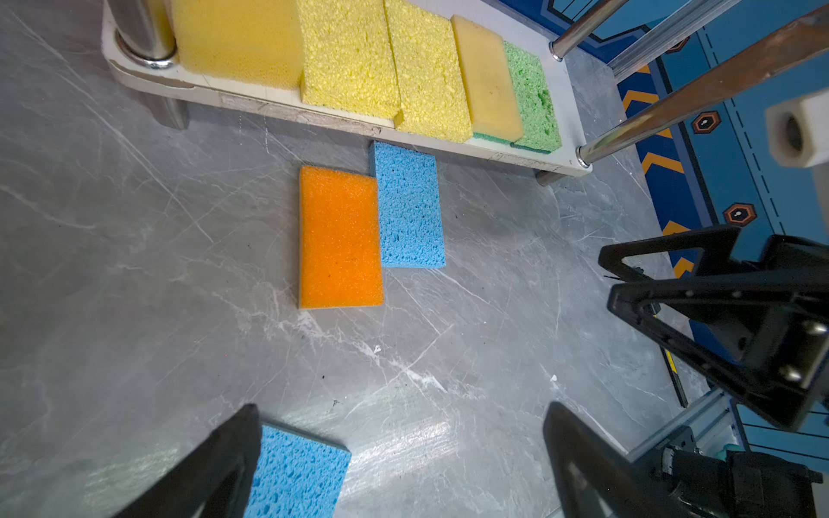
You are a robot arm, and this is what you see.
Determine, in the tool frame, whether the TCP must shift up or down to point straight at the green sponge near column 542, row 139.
Up
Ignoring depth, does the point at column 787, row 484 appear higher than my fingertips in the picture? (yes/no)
No
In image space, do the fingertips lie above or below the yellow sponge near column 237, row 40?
Below
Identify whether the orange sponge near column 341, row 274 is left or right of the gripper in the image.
Left
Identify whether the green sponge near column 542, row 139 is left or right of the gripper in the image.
Right
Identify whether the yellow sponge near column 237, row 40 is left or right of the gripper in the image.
Left
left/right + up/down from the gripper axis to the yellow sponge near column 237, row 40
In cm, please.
9.6 centimetres to the left, 11.7 centimetres up
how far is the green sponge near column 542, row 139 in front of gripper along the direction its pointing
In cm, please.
27.9 centimetres
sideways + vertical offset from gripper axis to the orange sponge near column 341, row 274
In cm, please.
5.0 centimetres to the left, 3.5 centimetres down
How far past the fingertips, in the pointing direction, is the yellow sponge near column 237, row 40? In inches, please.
5.8 inches
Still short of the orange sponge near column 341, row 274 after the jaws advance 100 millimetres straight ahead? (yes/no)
Yes
